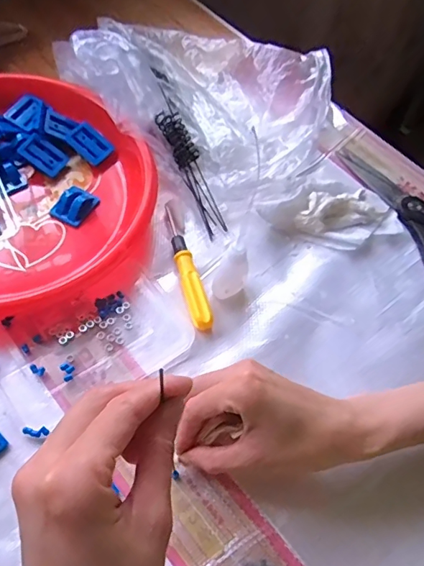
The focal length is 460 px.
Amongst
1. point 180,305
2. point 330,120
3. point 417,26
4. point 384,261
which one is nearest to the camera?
point 180,305

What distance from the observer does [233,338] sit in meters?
0.422

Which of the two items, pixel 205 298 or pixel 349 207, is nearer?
pixel 205 298

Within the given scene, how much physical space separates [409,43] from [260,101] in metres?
1.161

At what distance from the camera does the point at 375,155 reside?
1.895 ft

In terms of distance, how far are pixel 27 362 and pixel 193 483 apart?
0.564 feet

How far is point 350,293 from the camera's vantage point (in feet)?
1.504

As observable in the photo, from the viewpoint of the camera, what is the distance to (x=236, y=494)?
0.338 meters

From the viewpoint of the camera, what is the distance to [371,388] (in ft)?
1.346

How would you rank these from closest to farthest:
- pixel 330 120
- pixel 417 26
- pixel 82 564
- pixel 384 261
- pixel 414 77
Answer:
pixel 82 564 → pixel 384 261 → pixel 330 120 → pixel 417 26 → pixel 414 77

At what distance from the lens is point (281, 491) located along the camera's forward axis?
0.344 metres

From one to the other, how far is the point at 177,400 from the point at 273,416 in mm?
104

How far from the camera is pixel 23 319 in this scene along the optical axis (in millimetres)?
398

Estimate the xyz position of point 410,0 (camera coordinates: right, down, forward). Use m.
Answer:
(0.495, -0.706, 1.336)

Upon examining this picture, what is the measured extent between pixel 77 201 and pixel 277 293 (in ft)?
0.705

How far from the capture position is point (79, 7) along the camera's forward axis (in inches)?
26.74

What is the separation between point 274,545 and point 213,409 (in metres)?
0.114

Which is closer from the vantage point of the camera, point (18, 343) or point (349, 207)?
point (18, 343)

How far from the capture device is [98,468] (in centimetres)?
17.2

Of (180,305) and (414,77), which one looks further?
(414,77)

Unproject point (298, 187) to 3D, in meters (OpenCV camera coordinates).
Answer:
(0.087, -0.096, 0.507)

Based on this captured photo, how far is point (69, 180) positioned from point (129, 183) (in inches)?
2.70

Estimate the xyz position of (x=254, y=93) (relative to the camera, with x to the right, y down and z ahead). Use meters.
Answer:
(0.041, -0.193, 0.516)
